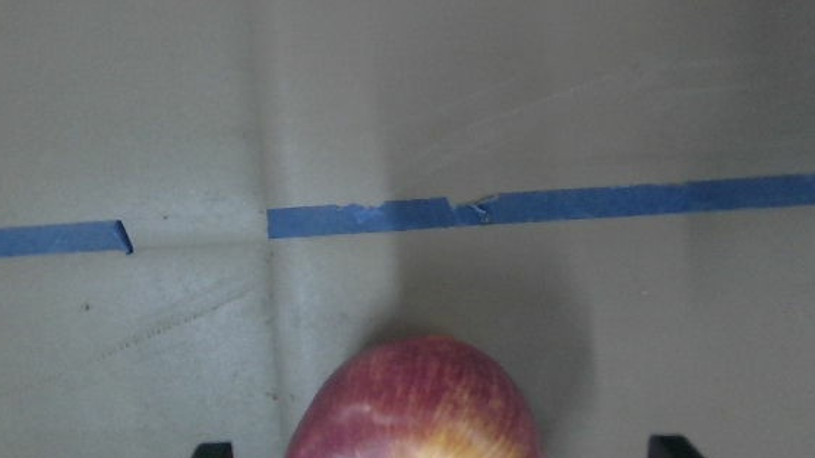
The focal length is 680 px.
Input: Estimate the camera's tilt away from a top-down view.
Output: 10 deg
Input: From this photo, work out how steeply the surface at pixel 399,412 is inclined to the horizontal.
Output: 52 deg
